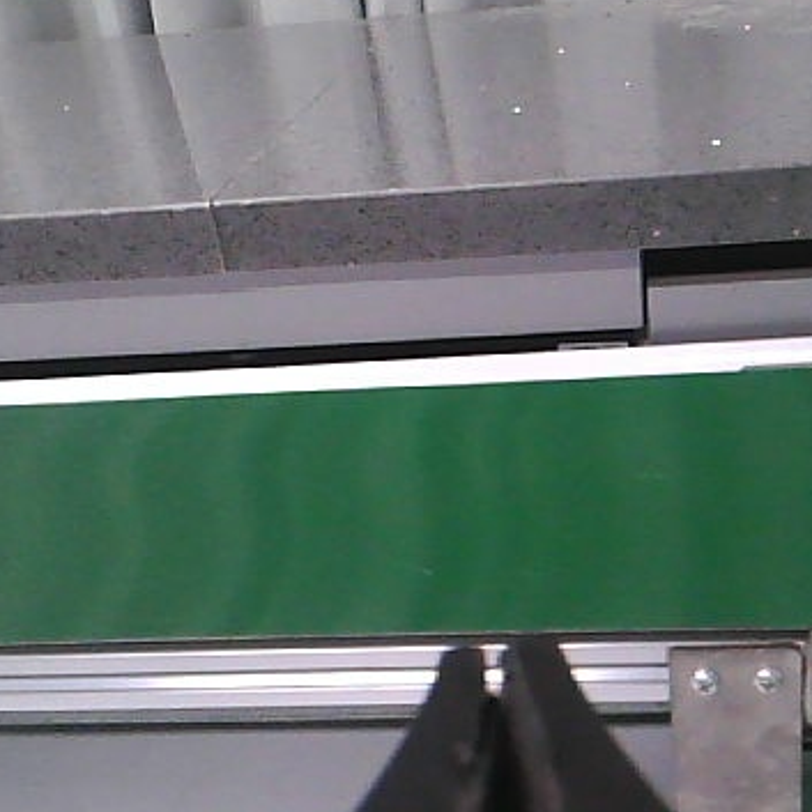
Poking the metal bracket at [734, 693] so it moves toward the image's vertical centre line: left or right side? Right.
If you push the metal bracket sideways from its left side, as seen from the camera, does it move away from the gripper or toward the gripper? Away from the gripper.
